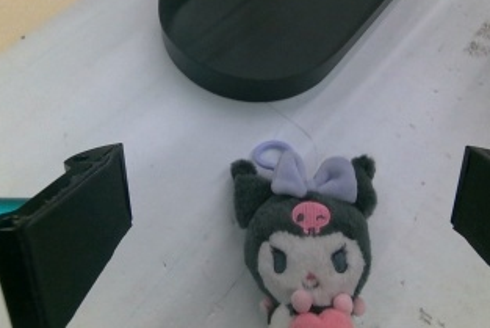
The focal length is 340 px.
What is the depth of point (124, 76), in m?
0.254
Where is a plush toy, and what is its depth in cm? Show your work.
Position in the image: (304, 214)
Edge pixels: (246, 234), (368, 234)
Size in pixels = 368 - 246 = 122 px
True size: about 6.2 cm
Depth = focal length * true size / size in pixels = 340 * 6.2 / 122 = 17.3 cm
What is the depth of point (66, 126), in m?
0.233
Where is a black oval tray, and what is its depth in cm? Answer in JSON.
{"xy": [266, 14], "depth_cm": 29.0}
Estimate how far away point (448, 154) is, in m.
0.247
